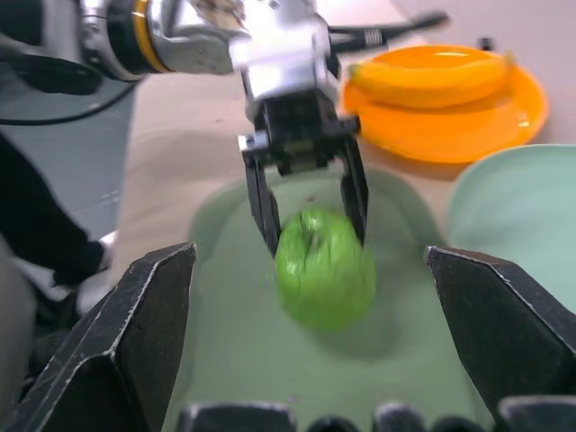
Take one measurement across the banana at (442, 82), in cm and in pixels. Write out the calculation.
Physical size ~ 15.1 cm
Endpoints: (359, 88), (507, 78)
Size in pixels = sqrt((507 - 359)**2 + (88 - 78)**2) = 148 px
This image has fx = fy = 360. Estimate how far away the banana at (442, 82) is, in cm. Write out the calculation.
Distance = focal length * physical size / size in pixels = 360 * 15.1 / 148 = 36.7 cm
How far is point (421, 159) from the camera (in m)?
0.311
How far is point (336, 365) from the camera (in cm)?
22.3
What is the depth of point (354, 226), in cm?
22.7
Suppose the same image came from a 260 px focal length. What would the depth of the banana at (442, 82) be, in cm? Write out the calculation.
Distance = focal length * physical size / size in pixels = 260 * 15.1 / 148 = 26.5 cm
